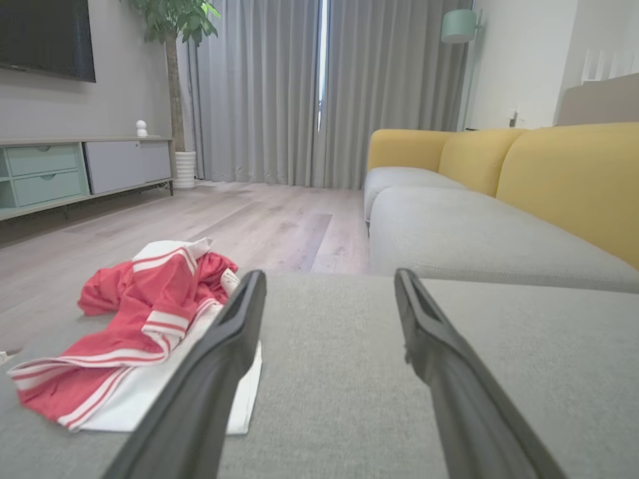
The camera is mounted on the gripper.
[request] distance from camera to the surface at <351, 111>? Report lengths in feet. Number only.
[reply] 11.8
[request] what depth is the surface at <299, 102> at
Report lengths in feet. Number only.
[reply] 11.9
[request] Assess if the surface at <123, 218> is at a larger distance from the camera than the surface at <246, 344>.
[reply] Yes.
